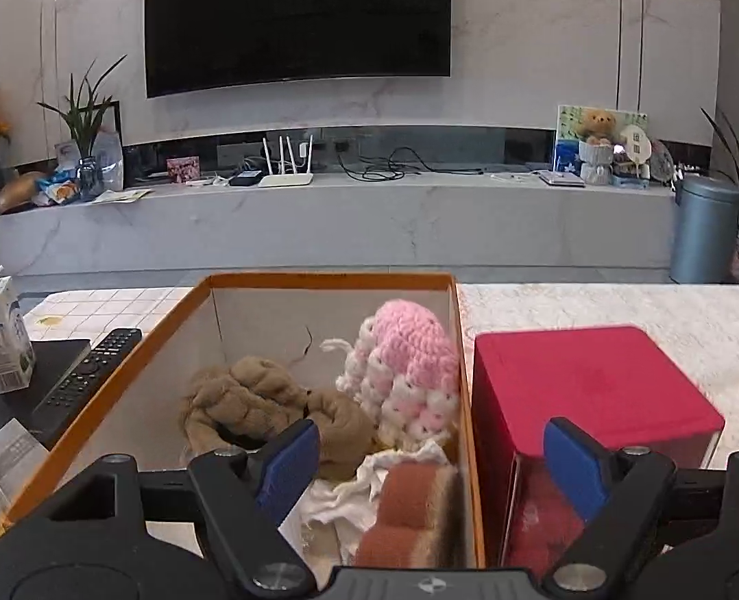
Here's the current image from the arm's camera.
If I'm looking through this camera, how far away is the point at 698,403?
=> I'd say 22 cm.
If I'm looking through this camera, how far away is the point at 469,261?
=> I'd say 180 cm.
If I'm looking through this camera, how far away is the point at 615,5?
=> I'd say 157 cm.
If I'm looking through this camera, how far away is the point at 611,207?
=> I'd say 167 cm.
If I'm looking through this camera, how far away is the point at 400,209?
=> I'd say 175 cm.
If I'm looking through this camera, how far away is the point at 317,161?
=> I'd say 193 cm.
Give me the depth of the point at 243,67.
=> It's roughly 171 cm from the lens.
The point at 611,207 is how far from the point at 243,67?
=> Estimated: 143 cm.
